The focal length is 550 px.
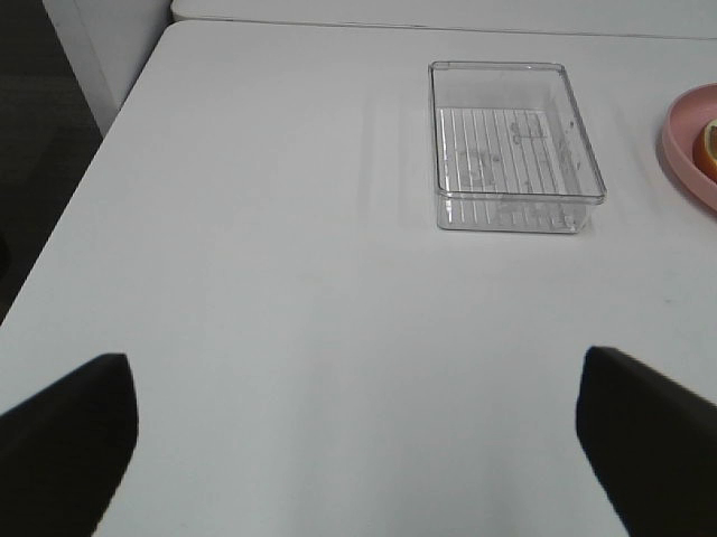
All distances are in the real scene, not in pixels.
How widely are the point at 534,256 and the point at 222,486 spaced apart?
0.292 m

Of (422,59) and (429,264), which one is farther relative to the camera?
(422,59)

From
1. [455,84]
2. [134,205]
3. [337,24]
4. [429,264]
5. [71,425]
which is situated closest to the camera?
[71,425]

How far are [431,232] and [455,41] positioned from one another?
31.2 centimetres

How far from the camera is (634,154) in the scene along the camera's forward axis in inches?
21.29

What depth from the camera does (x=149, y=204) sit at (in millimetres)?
491

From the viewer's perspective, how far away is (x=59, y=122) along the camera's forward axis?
5.810ft

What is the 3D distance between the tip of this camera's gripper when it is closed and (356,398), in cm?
26.3

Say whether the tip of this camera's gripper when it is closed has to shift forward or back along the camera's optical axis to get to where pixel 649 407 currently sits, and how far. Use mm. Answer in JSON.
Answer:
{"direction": "back", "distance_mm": 24}

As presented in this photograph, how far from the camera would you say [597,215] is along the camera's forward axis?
0.489 meters

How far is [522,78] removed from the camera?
0.562m

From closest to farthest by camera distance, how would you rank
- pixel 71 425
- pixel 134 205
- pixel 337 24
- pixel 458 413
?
pixel 71 425, pixel 458 413, pixel 134 205, pixel 337 24

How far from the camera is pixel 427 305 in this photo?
0.424m

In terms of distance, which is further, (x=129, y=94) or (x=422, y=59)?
(x=422, y=59)

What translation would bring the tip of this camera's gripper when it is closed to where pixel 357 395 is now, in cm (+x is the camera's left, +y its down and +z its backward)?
(-0.1, 7.1, -25.5)

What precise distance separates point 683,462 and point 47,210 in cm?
169.9

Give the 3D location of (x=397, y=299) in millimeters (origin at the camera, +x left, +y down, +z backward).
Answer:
(-32, 43, -428)

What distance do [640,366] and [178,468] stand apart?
0.310 metres

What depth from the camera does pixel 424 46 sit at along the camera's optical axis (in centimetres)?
66.3

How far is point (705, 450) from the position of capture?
0.271 feet

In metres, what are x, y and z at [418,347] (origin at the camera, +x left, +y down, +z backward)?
(-0.045, 0.075, -0.400)

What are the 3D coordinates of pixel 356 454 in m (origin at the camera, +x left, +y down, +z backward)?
(0.000, 0.133, -0.349)

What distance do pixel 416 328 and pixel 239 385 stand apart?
5.23 inches

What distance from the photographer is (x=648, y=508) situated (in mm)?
97

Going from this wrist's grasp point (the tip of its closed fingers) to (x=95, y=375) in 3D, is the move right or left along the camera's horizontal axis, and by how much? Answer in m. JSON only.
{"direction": "left", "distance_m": 0.048}

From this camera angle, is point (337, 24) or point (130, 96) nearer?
point (130, 96)

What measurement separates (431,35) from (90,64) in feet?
1.266
